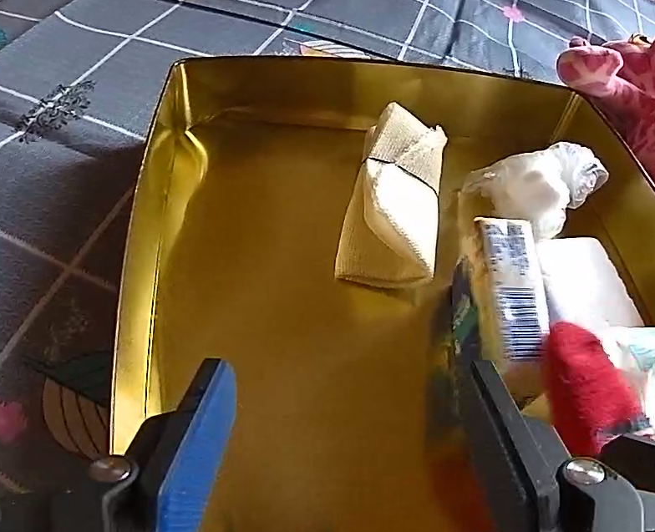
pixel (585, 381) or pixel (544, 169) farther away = pixel (544, 169)
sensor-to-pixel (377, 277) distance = 244 mm
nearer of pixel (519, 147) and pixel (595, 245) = pixel (595, 245)
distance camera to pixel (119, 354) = 161 mm
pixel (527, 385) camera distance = 170 mm
